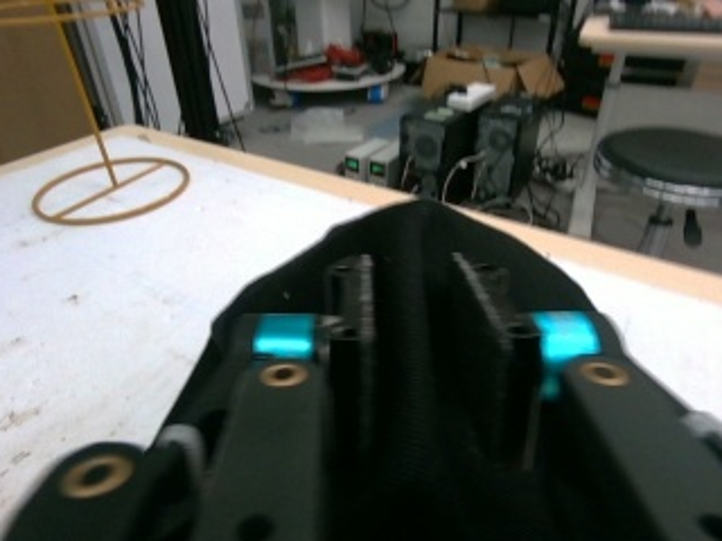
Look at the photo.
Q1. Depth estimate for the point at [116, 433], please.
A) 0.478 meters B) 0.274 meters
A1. B)

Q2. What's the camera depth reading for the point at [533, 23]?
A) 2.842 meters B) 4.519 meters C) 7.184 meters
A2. A)

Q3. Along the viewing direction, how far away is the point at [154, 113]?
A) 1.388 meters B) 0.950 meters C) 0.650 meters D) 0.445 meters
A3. A)

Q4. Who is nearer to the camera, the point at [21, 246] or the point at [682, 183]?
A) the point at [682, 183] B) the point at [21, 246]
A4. B)

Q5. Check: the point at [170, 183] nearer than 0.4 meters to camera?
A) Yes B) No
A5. B)

